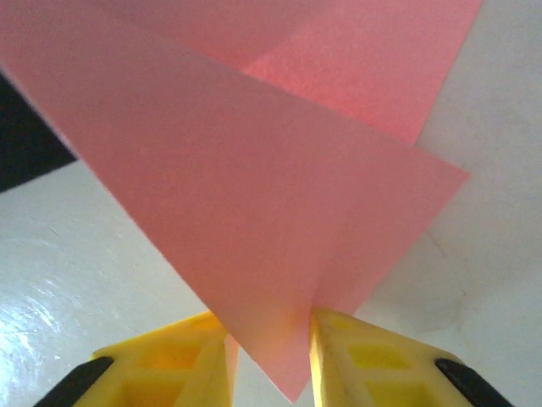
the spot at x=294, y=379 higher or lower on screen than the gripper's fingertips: lower
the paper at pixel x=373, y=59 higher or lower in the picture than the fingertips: higher
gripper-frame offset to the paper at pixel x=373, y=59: right: 3 cm, up: 7 cm, forward: 3 cm
